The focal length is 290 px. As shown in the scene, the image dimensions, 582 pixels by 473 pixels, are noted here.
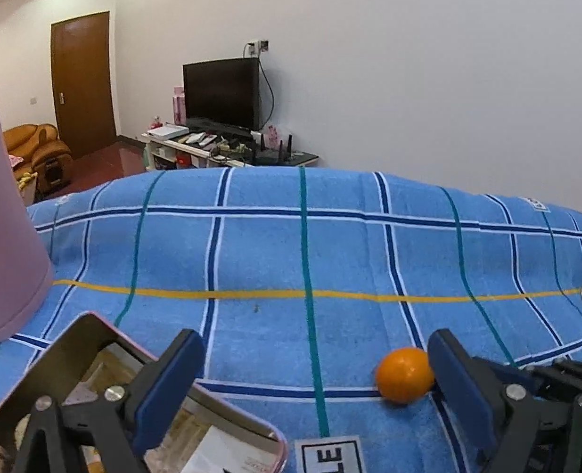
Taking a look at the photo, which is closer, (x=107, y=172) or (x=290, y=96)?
(x=290, y=96)

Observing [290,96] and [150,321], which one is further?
[290,96]

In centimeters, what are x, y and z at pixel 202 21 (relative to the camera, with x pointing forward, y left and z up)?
(164.4, 69.7, 160.8)

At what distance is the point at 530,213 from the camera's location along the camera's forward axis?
262 mm

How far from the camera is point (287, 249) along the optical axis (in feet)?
0.797

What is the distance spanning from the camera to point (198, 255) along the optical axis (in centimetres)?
23.5

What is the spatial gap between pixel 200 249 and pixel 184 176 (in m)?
0.094

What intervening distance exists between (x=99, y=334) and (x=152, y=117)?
3.147 m

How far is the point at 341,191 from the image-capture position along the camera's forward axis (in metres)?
0.271

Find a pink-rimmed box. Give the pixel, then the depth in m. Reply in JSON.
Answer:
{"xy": [246, 419], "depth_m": 0.107}

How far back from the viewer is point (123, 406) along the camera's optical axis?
63 mm

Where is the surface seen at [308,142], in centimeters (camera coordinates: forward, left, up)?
(154.4, -9.3, 52.7)

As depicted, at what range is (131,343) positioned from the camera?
142 mm

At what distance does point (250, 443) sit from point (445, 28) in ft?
4.494

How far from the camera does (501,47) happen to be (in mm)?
715

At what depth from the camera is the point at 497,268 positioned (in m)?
0.244

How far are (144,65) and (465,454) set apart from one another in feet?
11.234

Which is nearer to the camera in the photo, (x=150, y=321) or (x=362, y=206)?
(x=150, y=321)
